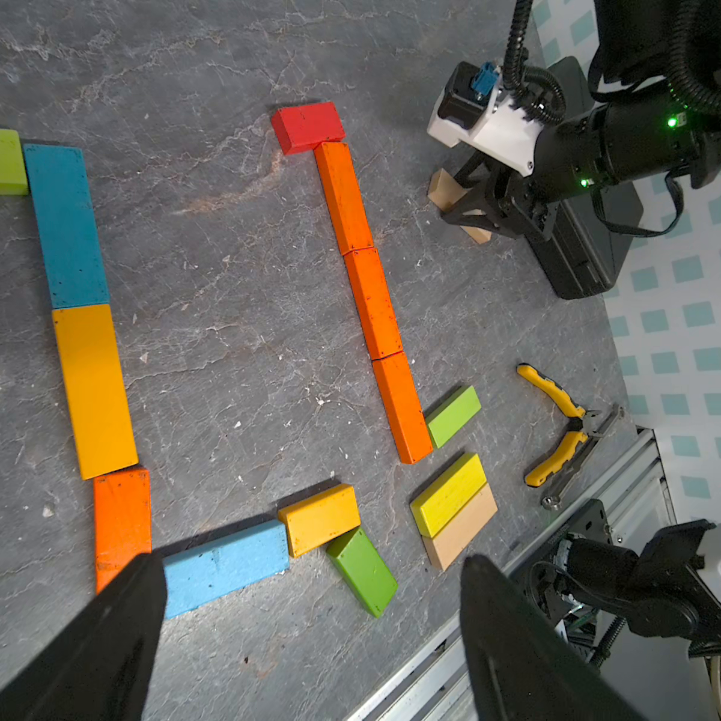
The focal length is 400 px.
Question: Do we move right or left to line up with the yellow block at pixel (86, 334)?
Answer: left

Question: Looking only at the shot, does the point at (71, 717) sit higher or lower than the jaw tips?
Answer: lower

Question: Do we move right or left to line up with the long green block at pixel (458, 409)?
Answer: right

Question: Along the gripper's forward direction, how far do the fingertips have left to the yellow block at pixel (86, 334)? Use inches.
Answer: 5.7 in

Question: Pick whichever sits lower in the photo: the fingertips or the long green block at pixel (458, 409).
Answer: the fingertips

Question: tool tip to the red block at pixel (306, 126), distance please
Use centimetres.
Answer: 32.6 cm

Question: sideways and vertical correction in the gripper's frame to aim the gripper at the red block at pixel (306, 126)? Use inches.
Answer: left by 0.1 in / up by 3.6 in

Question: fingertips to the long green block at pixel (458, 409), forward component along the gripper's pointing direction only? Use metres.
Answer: 0.259 m

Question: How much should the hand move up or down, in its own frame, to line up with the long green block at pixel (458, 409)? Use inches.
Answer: down by 5.3 in

